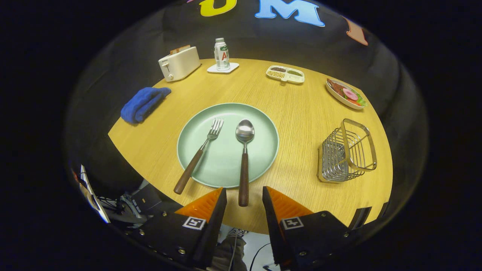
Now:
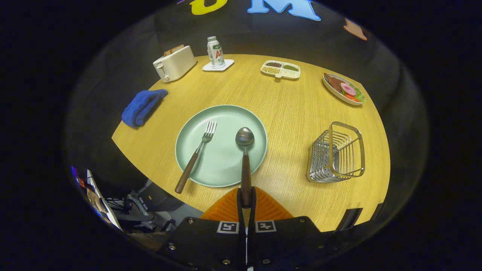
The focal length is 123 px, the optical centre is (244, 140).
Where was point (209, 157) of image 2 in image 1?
[215, 156]
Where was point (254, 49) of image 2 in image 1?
[259, 54]
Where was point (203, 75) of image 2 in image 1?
[208, 76]
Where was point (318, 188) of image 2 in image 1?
[329, 188]
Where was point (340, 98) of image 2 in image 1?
[343, 102]
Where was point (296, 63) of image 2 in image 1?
[299, 68]
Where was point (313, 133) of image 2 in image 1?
[321, 134]
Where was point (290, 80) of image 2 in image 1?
[295, 84]
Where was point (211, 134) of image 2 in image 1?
[217, 132]
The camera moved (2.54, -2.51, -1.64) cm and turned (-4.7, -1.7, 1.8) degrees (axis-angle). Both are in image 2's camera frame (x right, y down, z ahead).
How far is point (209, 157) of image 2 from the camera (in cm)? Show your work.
In image 1: (215, 156)
Lens distortion: small
With the camera's turn undone = (215, 156) rotated by (4.7, 1.7, -1.8) degrees = (219, 147)
Disparity in x = 219 − 209 = 10 px
Pixels from centre = 219 − 244 = -25 px
Depth = (focal length × move right − pixels from centre × move ahead) ÷ disparity = (123 × 2.54 − (-25) × (-1.64)) ÷ 10 = (312.42 − 41) ÷ 10 = 271.42 ÷ 10 = 27.1 cm
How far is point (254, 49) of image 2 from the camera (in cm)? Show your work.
In image 1: (259, 54)
Lens distortion: too large to triangulate
Depth ≈ 52.2 cm
